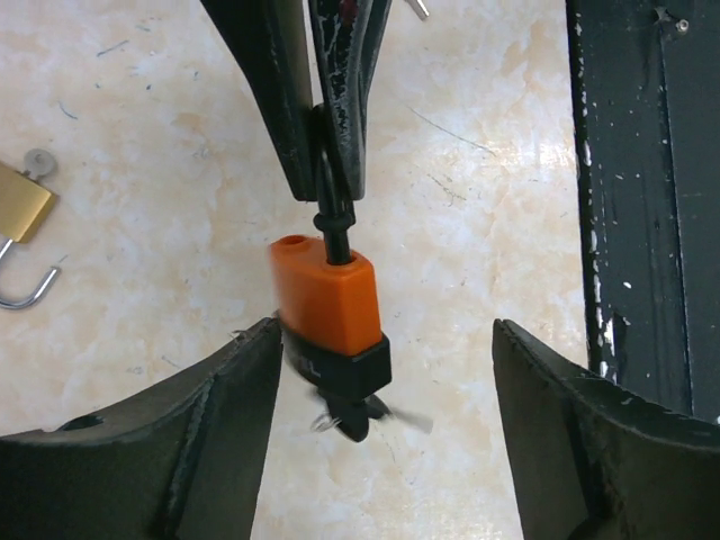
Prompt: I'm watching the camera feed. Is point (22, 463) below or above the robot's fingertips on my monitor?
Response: In the picture, point (22, 463) is below the robot's fingertips.

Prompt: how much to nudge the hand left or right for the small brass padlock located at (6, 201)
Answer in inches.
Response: 9.9 inches left to line up with the small brass padlock located at (6, 201).

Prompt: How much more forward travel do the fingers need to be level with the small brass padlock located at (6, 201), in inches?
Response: The small brass padlock located at (6, 201): 6.1 inches.

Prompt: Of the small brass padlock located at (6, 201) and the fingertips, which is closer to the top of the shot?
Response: The small brass padlock located at (6, 201) is nearer the top of the shot than the fingertips.

